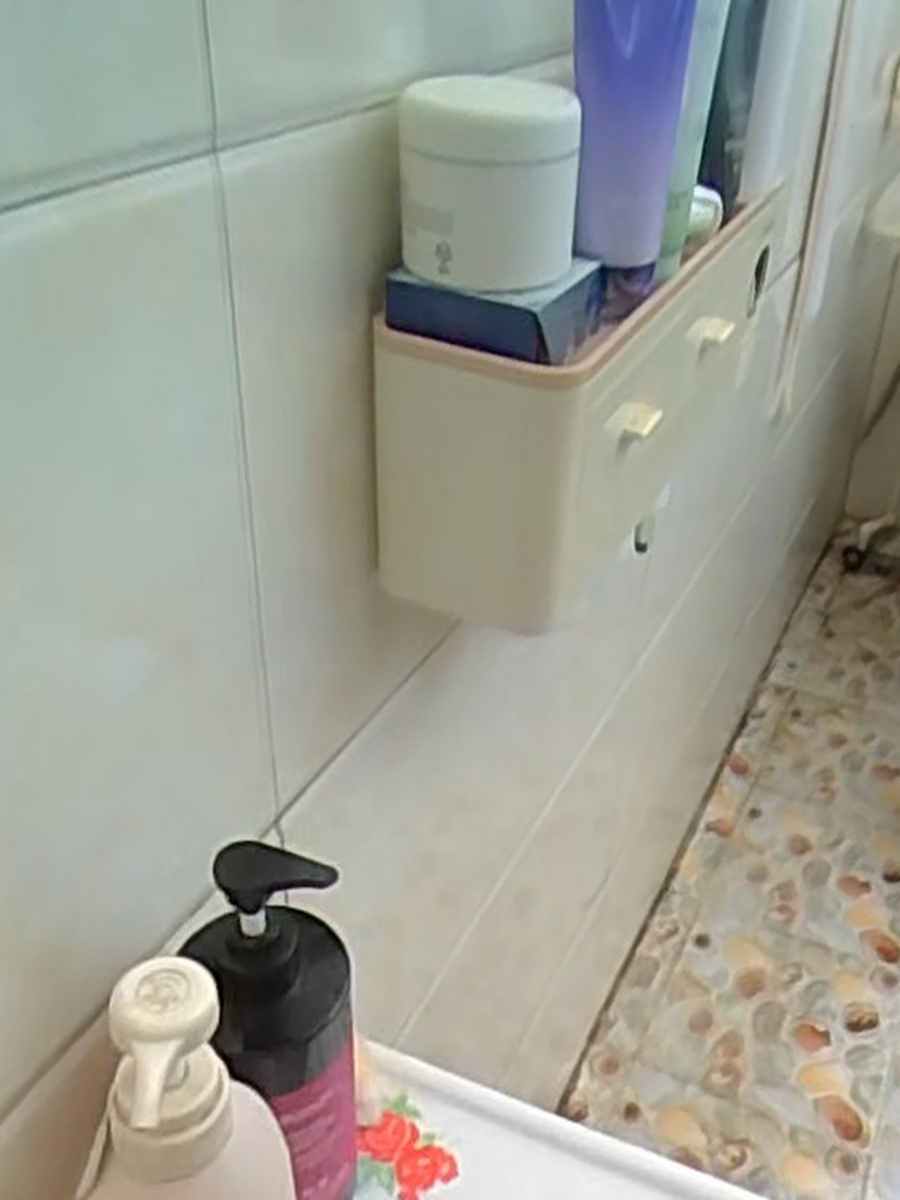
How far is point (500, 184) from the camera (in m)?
0.430
